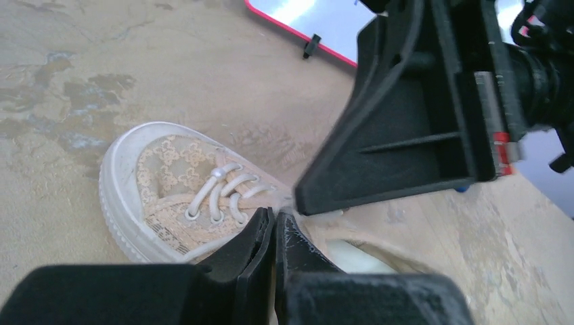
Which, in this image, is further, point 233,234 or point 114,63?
point 114,63

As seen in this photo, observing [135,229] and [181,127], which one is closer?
[135,229]

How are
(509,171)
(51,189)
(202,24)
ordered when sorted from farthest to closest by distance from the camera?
1. (202,24)
2. (51,189)
3. (509,171)

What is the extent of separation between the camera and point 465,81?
0.14 meters

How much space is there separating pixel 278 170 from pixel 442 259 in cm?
20.4

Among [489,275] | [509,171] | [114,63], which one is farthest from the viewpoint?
[489,275]

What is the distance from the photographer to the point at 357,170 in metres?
0.13

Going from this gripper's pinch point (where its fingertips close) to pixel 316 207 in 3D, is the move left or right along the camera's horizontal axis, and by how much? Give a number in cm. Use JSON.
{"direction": "right", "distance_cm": 1.8}

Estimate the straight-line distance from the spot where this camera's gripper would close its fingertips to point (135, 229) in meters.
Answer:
0.09

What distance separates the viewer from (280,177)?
28.7cm

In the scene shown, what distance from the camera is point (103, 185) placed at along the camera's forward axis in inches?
7.36

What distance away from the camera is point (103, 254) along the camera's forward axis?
18.7 cm

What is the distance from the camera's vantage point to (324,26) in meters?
0.43

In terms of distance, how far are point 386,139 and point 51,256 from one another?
20.7cm

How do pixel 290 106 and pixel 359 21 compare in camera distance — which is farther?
pixel 359 21

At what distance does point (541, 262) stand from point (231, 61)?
0.49 meters

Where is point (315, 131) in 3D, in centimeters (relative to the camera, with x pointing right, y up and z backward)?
(2.9, 4.0, -35.2)

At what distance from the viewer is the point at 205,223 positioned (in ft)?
0.59

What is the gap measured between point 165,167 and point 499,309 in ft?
1.18

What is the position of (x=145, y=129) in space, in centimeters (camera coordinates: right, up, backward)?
(-10.2, 2.5, -20.3)

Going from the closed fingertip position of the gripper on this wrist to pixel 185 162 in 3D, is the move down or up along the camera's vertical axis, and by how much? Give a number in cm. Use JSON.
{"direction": "up", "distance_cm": 2.7}

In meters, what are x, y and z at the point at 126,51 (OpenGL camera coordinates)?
(-0.171, 0.118, -0.299)

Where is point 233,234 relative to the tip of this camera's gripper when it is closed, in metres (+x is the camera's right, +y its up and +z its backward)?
(-0.028, -0.018, -0.032)

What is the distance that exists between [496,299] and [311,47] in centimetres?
39.0

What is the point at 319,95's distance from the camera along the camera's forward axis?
0.40 meters

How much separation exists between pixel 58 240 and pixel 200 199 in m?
0.09

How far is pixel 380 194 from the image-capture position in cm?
12.9
